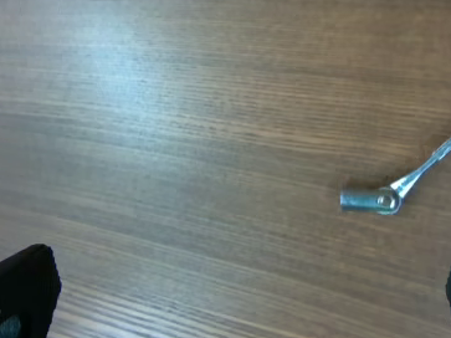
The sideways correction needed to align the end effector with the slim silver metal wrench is 76 mm right.
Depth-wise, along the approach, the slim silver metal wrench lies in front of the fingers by 125 mm.
